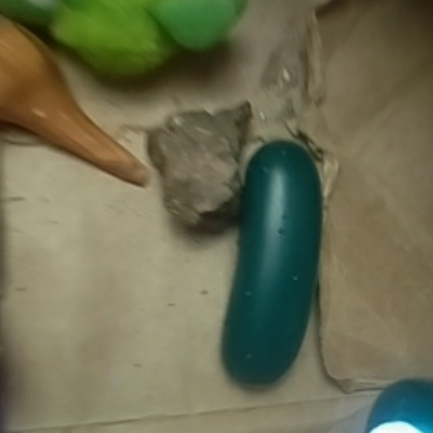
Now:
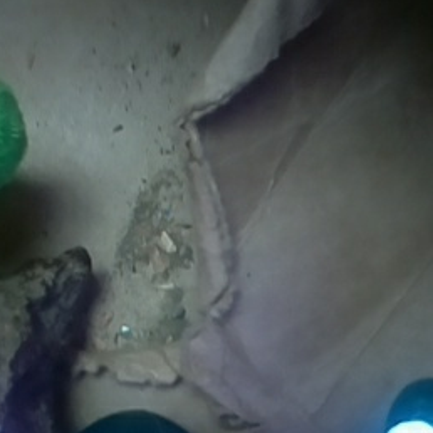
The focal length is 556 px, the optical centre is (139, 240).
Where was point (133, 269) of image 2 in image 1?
[268, 87]
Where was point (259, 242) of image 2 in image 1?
[333, 71]
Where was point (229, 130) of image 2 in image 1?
[325, 18]
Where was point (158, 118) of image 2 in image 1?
[282, 15]
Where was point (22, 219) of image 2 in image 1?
[214, 59]
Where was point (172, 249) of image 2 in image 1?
[288, 78]
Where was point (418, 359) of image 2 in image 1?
[405, 134]
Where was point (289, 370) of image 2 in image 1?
[345, 133]
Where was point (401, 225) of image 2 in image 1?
[399, 70]
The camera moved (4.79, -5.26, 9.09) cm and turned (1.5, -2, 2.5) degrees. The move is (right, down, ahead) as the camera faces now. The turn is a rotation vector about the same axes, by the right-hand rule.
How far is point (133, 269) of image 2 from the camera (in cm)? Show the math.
In image 1: (268, 87)
Lens distortion: small
Corrected for the turn = (268, 87) rotated by (-1.5, 2, -2.5) degrees = (281, 95)
Shift in y = 95 - 269 = -174 px
Pixels from centre = 95 - 240 = -145 px
Depth = (focal length * move down - pixels from centre * move ahead) / shift = (556 * (-5.26) - (-145) * 9.09) / (-174) = (-2924.56 - (-1318.05)) / (-174) = -1606.51 / (-174) = 9.2 cm
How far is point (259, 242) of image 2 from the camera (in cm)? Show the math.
In image 1: (333, 71)
Lens distortion: small
Corrected for the turn = (333, 71) rotated by (-1.5, 2, -2.5) degrees = (346, 76)
Shift in y = 76 - 242 = -166 px
Pixels from centre = 76 - 240 = -164 px
Depth = (focal length * move down - pixels from centre * move ahead) / shift = (556 * (-5.26) - (-164) * 9.09) / (-166) = (-2924.56 - (-1490.76)) / (-166) = -1433.8 / (-166) = 8.6 cm
